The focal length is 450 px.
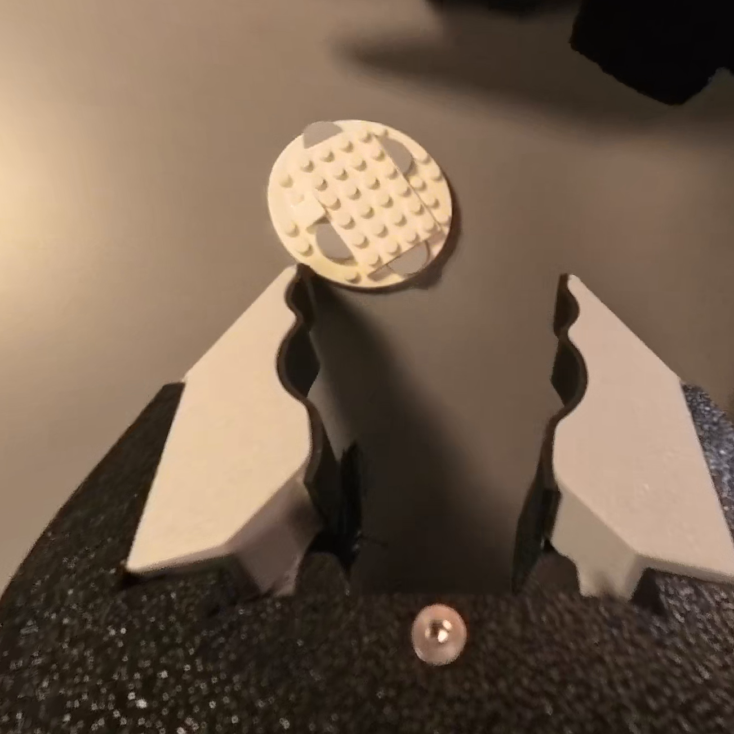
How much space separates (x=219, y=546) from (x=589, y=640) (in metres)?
0.048

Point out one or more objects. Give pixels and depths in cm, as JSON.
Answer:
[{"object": "grey desk", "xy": [98, 25], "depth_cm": 15.6}, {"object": "round cream lego plate", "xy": [364, 205], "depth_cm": 15.1}]

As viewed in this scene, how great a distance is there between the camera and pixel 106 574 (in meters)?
0.068

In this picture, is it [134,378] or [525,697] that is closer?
[525,697]

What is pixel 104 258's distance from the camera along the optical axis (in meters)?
0.147

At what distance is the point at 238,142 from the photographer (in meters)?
0.157

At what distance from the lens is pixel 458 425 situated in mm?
153

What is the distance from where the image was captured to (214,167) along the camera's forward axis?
6.10 inches

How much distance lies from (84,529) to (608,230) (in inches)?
7.45

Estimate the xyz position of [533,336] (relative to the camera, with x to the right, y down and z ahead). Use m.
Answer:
(0.063, -0.012, 0.161)

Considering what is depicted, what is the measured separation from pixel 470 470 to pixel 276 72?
158 millimetres

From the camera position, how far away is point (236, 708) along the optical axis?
0.166 feet

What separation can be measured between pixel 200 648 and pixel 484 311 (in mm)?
132

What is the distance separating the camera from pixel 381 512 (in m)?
0.147

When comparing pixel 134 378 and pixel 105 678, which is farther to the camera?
pixel 134 378

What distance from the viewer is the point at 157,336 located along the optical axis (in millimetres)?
146

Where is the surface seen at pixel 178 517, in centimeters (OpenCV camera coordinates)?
(-2.6, 2.1, 7.3)
